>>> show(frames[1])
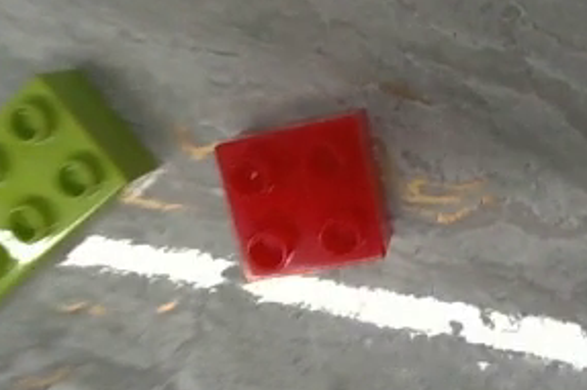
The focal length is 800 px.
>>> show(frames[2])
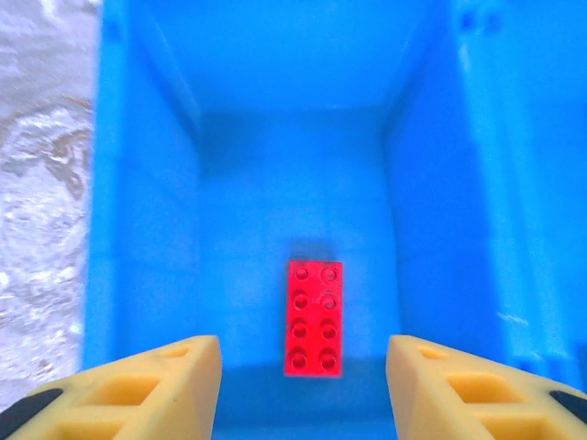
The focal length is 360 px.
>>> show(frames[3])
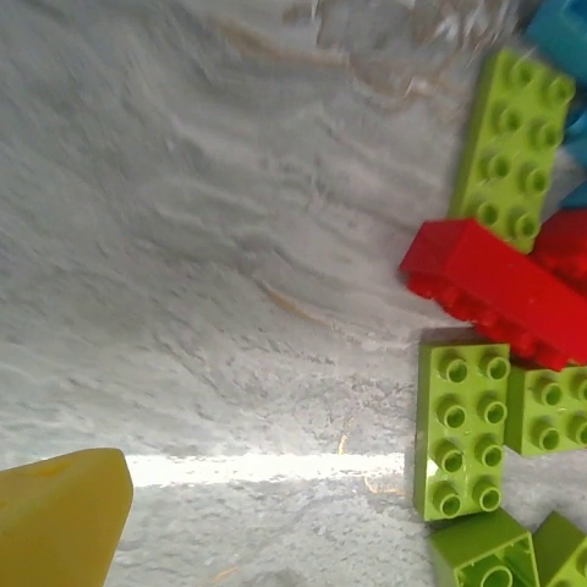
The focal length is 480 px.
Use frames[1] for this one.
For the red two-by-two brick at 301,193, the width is 3 cm.
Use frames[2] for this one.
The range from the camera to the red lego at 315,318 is 20 cm.
